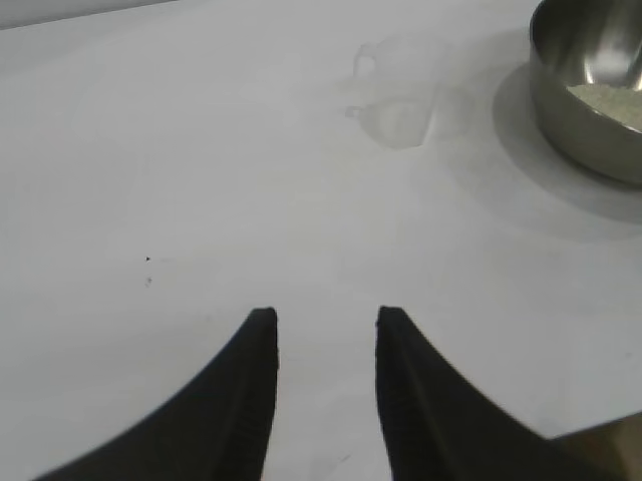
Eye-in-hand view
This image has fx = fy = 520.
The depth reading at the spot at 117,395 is 301 millimeters.
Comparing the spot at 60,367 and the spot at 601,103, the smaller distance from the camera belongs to the spot at 60,367.
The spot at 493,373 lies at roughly 297 millimeters from the camera.
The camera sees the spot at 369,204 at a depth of 368 millimeters.
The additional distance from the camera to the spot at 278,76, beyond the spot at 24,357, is 134 millimeters.
